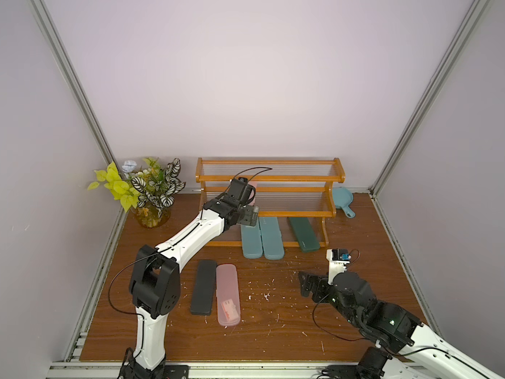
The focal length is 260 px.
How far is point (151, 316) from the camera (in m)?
0.539
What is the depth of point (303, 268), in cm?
99.1
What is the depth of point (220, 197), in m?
0.728
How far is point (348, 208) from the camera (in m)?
1.131
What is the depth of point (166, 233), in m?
1.116
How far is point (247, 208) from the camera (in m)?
0.836
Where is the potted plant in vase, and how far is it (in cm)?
(146, 190), 87.9 cm
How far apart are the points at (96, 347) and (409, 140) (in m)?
1.321
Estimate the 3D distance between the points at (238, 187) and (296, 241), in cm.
42.5
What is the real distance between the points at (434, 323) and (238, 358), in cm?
68.4
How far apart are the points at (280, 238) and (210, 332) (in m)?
0.422
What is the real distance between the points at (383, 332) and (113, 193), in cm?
87.1
